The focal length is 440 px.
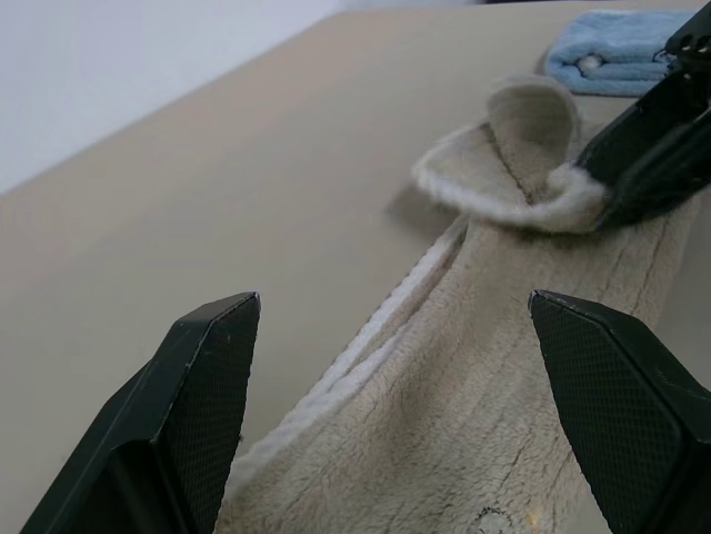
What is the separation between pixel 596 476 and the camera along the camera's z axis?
77mm

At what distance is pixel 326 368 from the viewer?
0.184 meters

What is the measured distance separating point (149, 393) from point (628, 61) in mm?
389

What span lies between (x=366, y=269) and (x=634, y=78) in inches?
10.31

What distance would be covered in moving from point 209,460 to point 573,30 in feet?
1.411

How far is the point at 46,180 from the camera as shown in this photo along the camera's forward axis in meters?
0.422

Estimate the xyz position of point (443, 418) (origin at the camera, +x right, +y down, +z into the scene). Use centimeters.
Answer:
(3.1, 5.4, 15.6)

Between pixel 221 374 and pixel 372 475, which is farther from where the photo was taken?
pixel 372 475

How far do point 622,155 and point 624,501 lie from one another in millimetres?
169

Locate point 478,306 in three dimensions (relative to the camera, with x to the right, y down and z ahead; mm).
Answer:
(52, 16, 188)

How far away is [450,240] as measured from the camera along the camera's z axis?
0.230m

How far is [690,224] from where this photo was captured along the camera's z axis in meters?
0.204

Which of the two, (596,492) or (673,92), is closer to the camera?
(596,492)

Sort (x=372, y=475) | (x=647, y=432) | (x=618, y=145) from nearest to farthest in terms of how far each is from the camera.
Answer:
(x=647, y=432), (x=372, y=475), (x=618, y=145)

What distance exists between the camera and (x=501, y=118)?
22.6 centimetres

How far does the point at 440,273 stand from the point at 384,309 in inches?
1.34

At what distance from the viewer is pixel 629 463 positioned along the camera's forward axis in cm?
6.7

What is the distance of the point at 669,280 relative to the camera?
18.3cm

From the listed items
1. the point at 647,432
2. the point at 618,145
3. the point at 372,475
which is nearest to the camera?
the point at 647,432

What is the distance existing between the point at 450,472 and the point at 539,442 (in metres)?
0.031

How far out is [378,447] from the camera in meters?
0.152

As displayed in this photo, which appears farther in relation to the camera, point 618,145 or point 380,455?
point 618,145

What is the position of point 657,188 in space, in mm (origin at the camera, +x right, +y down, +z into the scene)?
(127, -34, 182)
